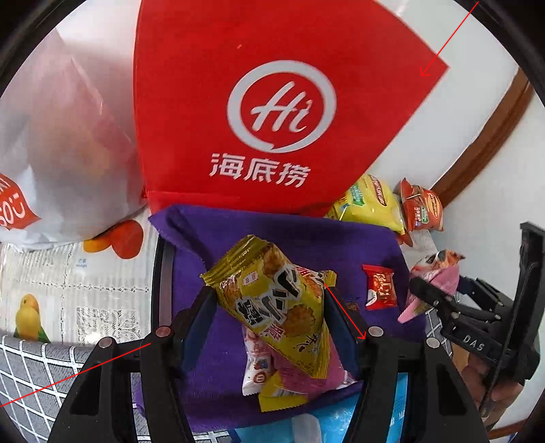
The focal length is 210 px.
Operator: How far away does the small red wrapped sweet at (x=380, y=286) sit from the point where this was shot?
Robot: Around 25.0 centimeters.
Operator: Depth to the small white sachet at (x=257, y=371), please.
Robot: Around 15.8 centimeters.
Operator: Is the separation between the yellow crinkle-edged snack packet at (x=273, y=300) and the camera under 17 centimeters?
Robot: Yes.
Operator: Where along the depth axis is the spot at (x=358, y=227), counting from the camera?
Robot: Around 28.1 centimeters.
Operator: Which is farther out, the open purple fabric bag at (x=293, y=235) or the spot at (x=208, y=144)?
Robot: The open purple fabric bag at (x=293, y=235).
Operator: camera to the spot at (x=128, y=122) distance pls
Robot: Around 16.1 centimeters.
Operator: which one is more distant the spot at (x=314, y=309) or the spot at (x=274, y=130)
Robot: The spot at (x=274, y=130).
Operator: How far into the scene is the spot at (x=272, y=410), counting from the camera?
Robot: Around 13.1 centimeters.
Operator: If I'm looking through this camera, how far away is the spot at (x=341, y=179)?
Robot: Around 21.3 centimeters.
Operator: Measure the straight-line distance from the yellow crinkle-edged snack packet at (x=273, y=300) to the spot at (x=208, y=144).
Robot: Around 13.2 centimeters.
